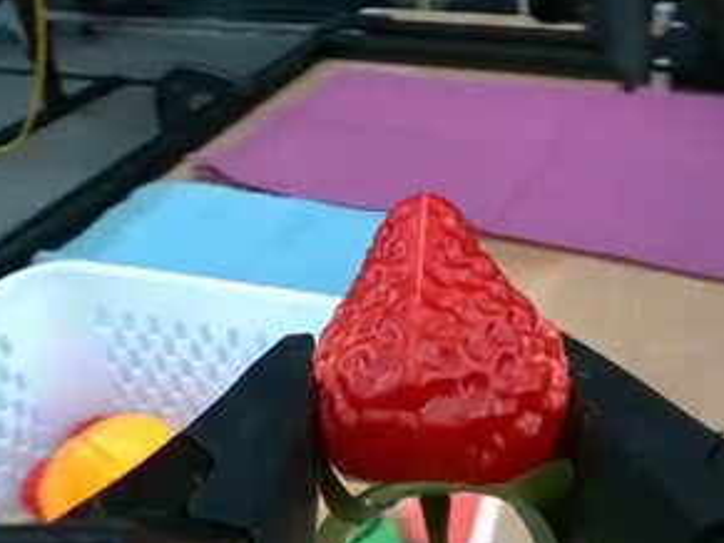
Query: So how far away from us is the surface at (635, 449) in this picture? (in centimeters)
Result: 7.4 centimeters.
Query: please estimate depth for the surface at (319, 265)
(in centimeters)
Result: 45.3 centimeters.
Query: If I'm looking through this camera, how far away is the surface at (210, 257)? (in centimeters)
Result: 46.9 centimeters.
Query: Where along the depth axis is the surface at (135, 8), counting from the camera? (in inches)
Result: 155.1 inches.
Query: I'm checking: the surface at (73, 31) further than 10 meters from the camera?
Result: No.
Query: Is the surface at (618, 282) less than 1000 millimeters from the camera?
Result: Yes.
